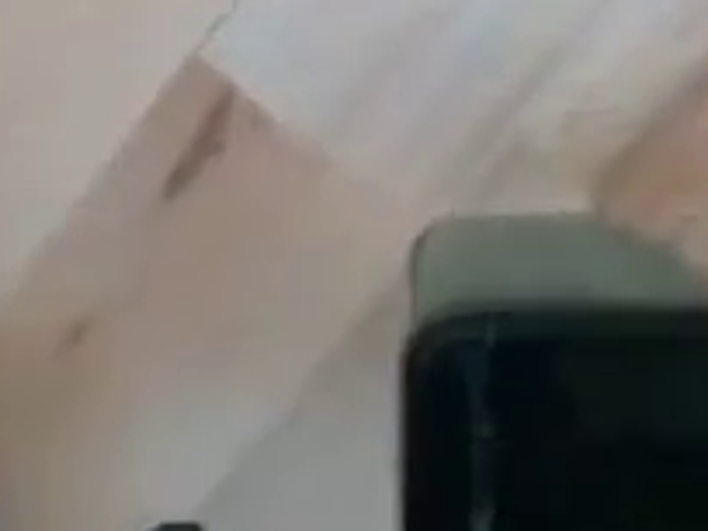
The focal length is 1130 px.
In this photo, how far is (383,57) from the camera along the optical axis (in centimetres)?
16.6

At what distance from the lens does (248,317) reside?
173 millimetres

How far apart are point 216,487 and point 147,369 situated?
0.072ft

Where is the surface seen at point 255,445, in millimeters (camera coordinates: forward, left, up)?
(176, 16, -29)

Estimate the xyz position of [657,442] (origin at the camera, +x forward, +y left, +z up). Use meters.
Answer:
(0.087, -0.024, -0.014)

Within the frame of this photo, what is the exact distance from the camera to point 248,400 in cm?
17.5

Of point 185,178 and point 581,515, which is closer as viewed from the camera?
point 581,515

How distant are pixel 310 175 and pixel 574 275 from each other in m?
0.069

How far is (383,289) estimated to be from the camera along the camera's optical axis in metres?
0.171

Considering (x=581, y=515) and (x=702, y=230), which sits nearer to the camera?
(x=581, y=515)

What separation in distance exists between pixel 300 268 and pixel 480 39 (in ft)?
0.140

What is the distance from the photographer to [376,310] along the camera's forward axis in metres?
0.172

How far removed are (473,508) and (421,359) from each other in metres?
0.013

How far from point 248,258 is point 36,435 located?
0.045 metres

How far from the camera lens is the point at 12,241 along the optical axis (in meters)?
0.174

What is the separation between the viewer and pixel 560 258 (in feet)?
0.403

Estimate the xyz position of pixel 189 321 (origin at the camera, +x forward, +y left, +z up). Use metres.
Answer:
(0.174, 0.025, -0.009)

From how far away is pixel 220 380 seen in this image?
175 mm

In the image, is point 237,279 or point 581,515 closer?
point 581,515

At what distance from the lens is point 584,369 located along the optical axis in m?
0.087
